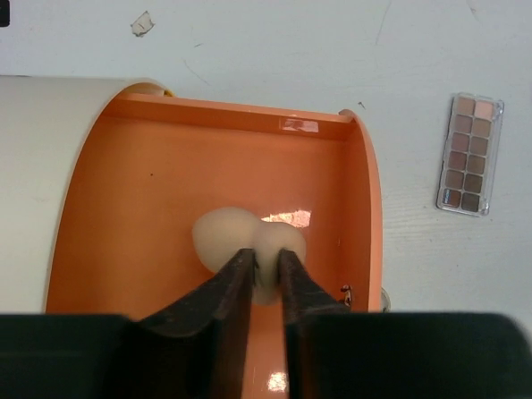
Relative to my fingertips, how far to the side is the small palette located at column 471, row 143? Answer in centimeters.
Right by 21.2 centimeters
Would you say the tan egg-shaped sponge located at column 223, row 230 is left or right of the gripper?
Left
Tell me whether the jaws would still fall short of the small palette located at column 471, row 143 once pushed 10 centimeters along their axis.
Yep
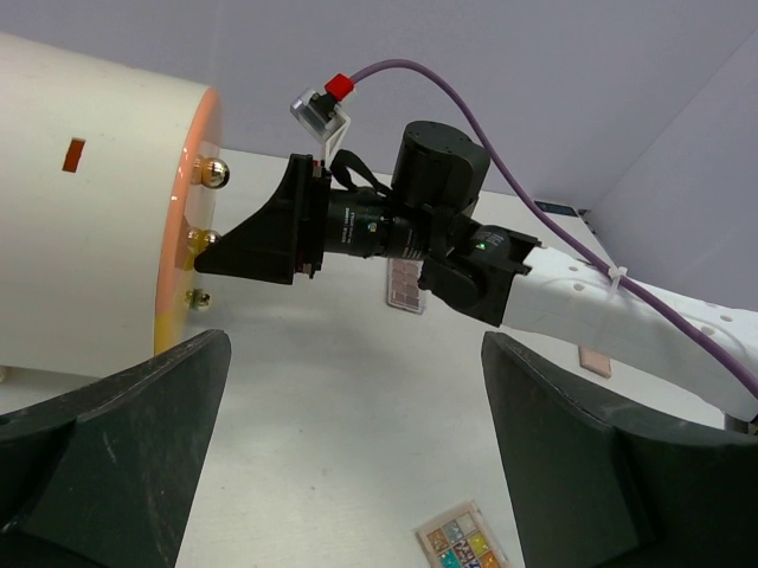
Relative to my fingertips, how far to the side is the cream cylinder located at column 107, row 212? Answer in centimeters.
Left by 15.7 centimeters
Would you say the colourful eyeshadow palette located at column 456, row 539 is left or right of the gripper?
Right
Tell me whether the jaws would still fall short of the cream cylinder located at column 107, row 212 once pushed 20 centimeters along their axis.
Nope
